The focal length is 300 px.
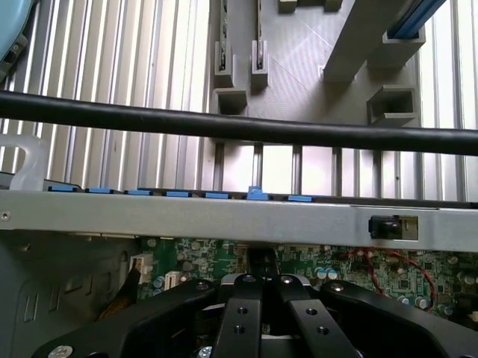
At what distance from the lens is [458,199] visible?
0.28m

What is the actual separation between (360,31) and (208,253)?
224 mm

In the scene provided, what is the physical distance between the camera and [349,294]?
104mm

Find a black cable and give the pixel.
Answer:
(223, 126)

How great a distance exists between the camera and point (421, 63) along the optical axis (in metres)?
0.30

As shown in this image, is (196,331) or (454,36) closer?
(196,331)

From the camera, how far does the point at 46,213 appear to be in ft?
0.41

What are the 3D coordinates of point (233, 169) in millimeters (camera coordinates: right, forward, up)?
(-5, 298, 14)

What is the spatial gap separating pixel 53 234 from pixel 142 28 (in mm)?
256

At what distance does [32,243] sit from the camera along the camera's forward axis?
0.496 ft

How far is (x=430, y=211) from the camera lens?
0.12m

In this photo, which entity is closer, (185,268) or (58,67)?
(185,268)

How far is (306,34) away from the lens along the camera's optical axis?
305mm

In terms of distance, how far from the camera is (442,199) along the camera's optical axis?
0.28m

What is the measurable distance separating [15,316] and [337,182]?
265mm

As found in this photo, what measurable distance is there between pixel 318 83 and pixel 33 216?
0.27m

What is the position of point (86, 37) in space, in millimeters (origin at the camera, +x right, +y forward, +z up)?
(-170, 325, 163)

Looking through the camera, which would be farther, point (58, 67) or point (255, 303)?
point (58, 67)
